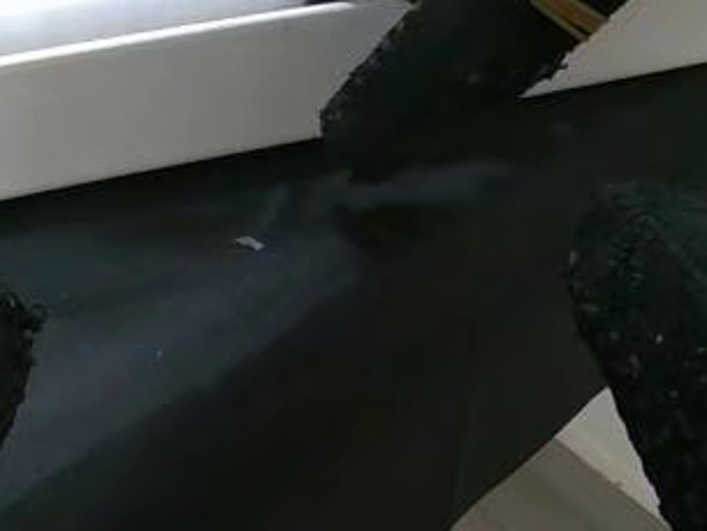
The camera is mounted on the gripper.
depth reading for the point at <177, 19> (inches) ... 8.2
range delta the point at <346, 293> minus the point at <559, 52> (inches) ... 1.1
range to the point at <200, 284> (inches) ... 7.9
the point at <490, 228> camera distance (inches) ... 9.1
